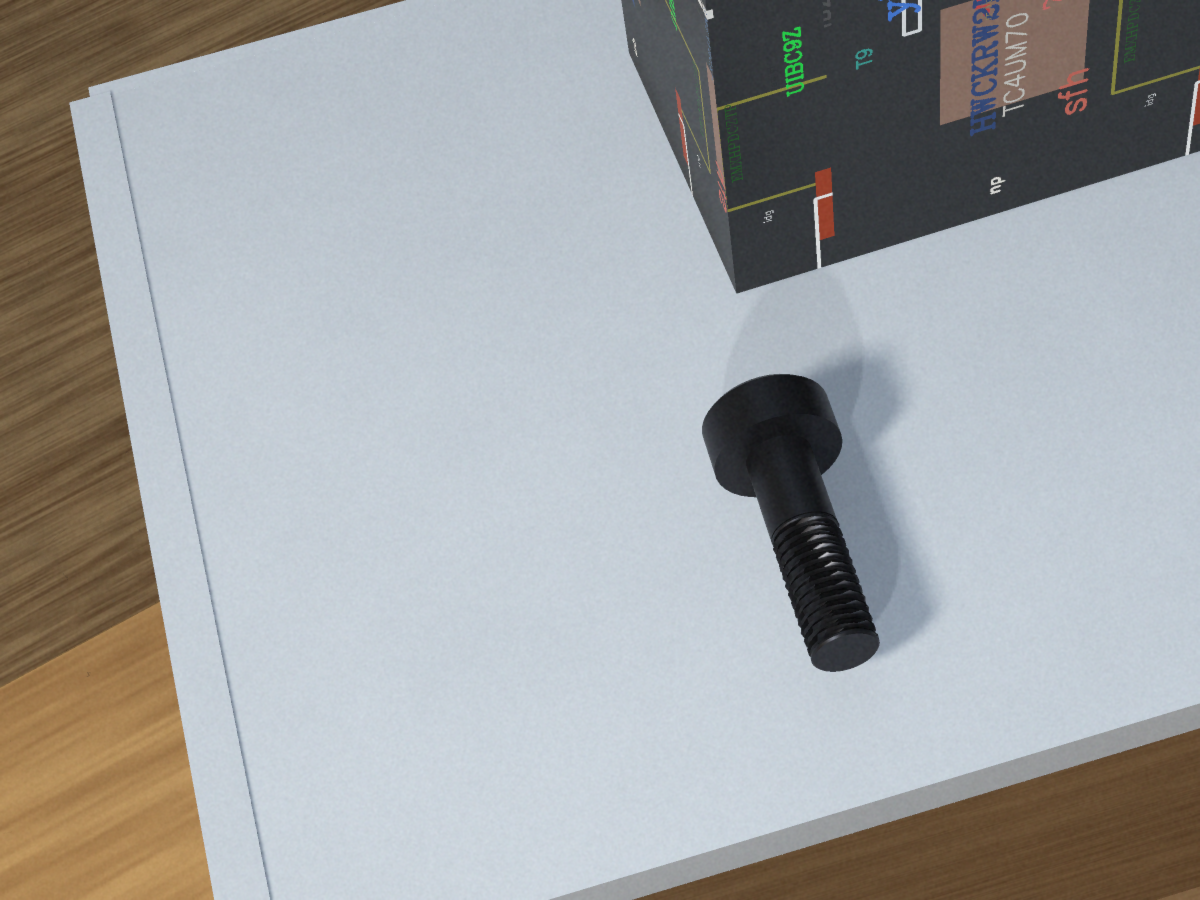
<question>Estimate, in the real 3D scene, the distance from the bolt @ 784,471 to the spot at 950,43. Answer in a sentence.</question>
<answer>They're about 8.0 cm apart.</answer>
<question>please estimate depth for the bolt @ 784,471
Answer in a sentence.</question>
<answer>That's 38.4 cm.</answer>
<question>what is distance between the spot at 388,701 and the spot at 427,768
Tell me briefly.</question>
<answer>About 1.5 cm, straight-line.</answer>
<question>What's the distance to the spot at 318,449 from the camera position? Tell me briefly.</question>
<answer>Roughly 42.0 cm from the viewpoint.</answer>
